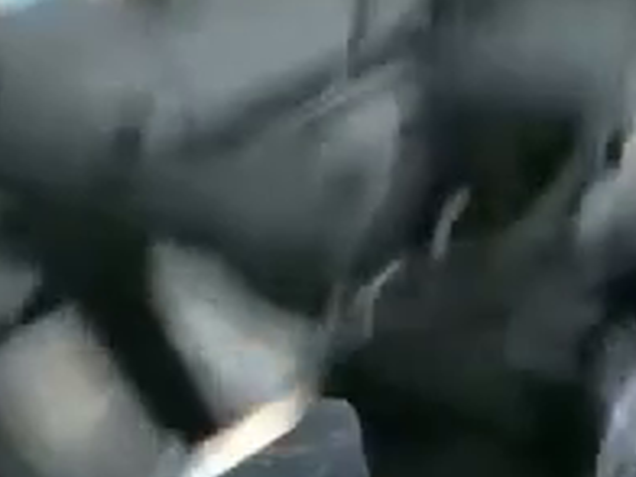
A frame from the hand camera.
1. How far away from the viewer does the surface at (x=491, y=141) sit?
33.3 centimeters
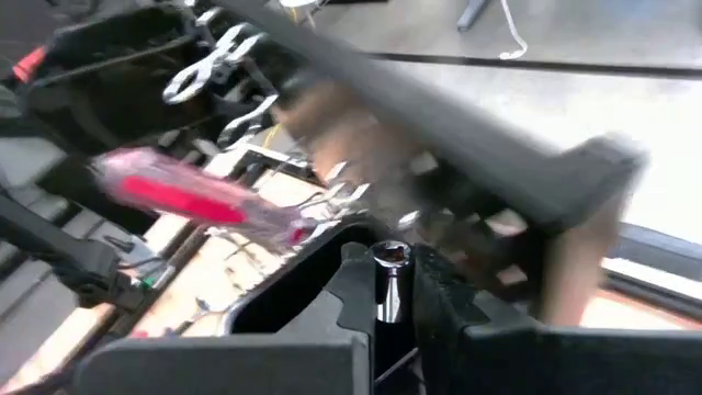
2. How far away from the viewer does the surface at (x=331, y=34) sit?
285.4 centimeters
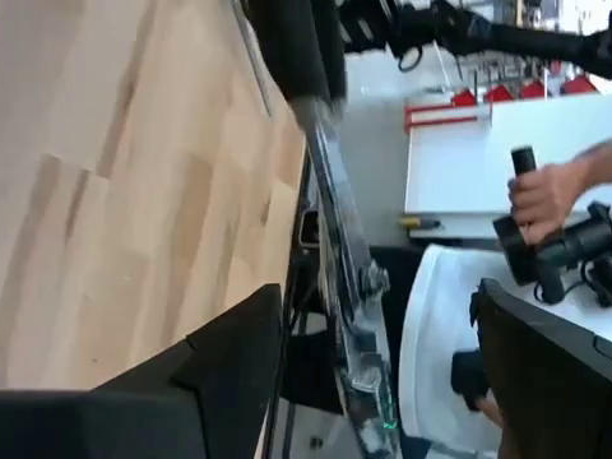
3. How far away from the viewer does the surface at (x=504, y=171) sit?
330.3 centimeters
